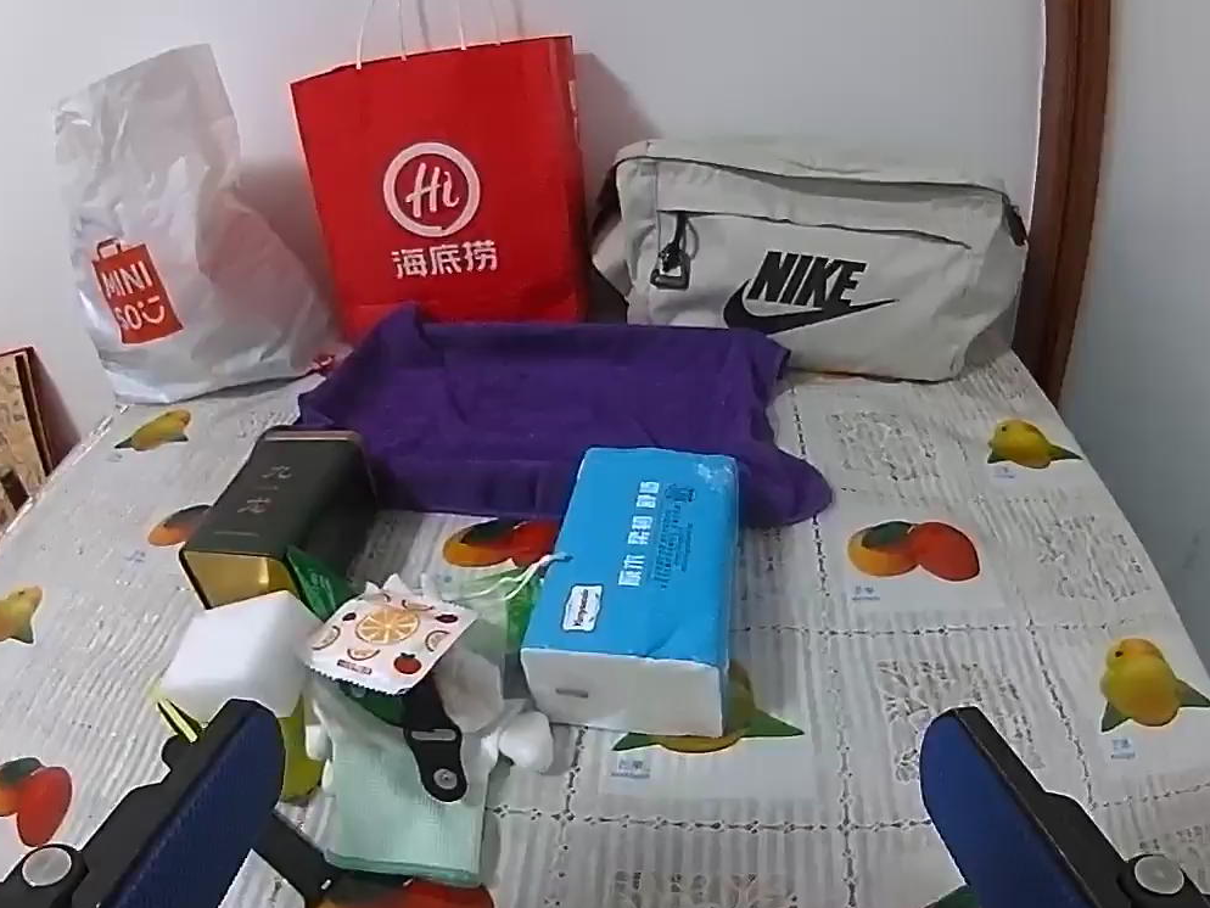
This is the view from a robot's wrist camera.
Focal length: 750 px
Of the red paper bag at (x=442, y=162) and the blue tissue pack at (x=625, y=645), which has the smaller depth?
It's the blue tissue pack.

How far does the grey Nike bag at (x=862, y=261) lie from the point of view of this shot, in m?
About 0.556 m.

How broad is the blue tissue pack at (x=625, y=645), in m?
That'd be about 0.088 m.

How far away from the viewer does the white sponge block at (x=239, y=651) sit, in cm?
It's roughly 29.1 cm from the lens.

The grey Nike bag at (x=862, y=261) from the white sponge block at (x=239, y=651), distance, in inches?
I get 20.3 in.

